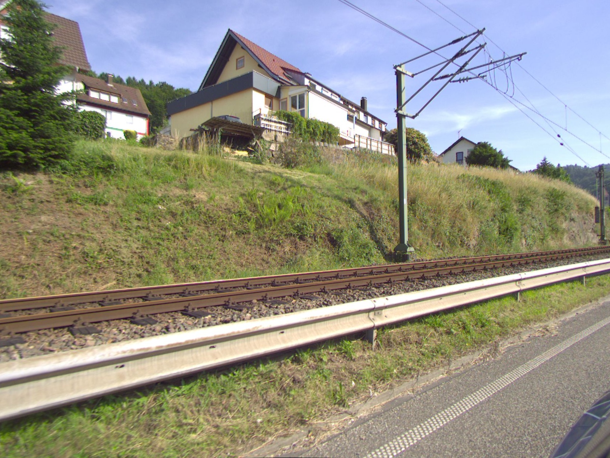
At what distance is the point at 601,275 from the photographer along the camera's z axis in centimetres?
1074

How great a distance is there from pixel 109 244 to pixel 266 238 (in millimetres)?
4757

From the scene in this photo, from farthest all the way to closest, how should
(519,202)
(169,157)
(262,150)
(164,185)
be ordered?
(519,202) → (262,150) → (169,157) → (164,185)

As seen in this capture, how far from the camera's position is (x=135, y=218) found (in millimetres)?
11620

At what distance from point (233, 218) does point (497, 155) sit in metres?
44.9

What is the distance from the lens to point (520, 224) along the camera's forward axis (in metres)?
22.3

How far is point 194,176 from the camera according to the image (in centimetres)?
1462

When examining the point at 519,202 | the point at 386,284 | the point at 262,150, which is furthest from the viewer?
the point at 519,202

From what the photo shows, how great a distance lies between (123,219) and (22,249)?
276 cm

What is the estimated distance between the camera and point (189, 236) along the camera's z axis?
11.7m

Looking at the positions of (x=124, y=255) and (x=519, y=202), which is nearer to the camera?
(x=124, y=255)

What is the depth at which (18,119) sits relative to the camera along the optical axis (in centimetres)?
1085

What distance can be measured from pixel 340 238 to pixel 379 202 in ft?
11.6

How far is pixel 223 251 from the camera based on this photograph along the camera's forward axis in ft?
38.2

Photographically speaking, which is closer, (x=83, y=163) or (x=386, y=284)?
(x=386, y=284)

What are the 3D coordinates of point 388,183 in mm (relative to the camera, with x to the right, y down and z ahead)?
(3821, -2029, 17484)

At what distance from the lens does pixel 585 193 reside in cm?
4041

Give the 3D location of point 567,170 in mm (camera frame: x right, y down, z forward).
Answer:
(50202, -10714, 74164)

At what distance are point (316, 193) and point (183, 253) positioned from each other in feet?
21.5

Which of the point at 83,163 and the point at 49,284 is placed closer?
the point at 49,284

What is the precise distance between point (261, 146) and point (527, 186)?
64.8 feet

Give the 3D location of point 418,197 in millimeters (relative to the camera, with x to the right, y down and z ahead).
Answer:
(5309, -1426, 17887)

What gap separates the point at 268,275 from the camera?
933 cm
